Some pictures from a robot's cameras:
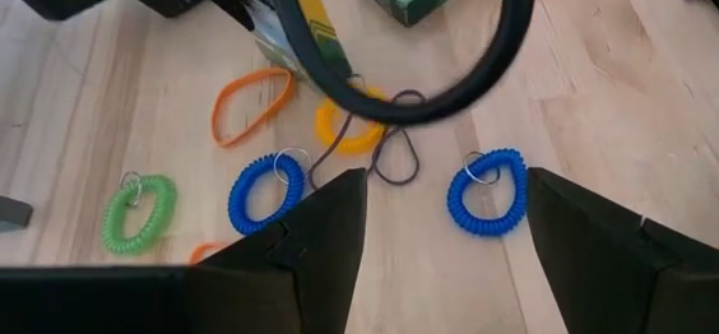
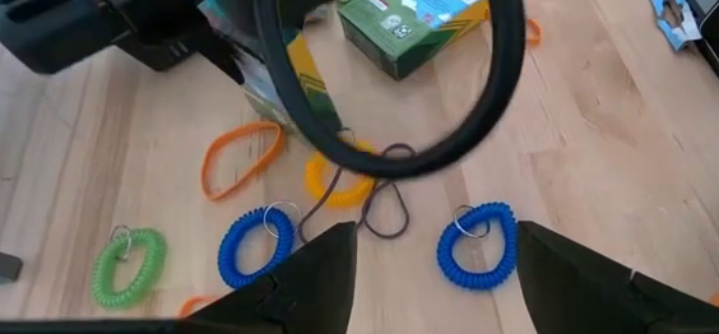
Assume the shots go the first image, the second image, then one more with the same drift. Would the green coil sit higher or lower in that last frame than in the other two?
lower
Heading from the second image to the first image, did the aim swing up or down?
down
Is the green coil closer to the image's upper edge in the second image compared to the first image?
no
